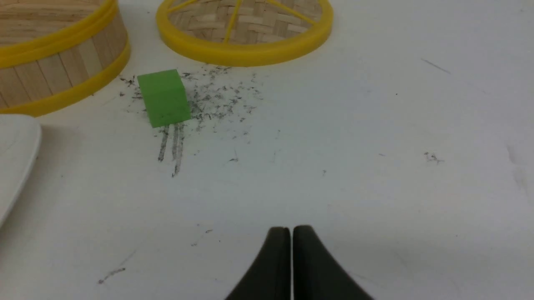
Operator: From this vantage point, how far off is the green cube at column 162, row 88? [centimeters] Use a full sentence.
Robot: The green cube at column 162, row 88 appears at a camera distance of 32 centimeters.
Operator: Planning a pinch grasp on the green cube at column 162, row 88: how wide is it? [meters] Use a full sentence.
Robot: The real-world width of the green cube at column 162, row 88 is close to 0.03 meters.
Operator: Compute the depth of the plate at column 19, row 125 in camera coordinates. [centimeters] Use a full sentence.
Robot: From where the picture was taken, the plate at column 19, row 125 is about 31 centimeters away.
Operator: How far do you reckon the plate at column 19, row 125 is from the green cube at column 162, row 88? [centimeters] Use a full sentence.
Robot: Going straight from the plate at column 19, row 125 to the green cube at column 162, row 88 covers 12 centimeters.
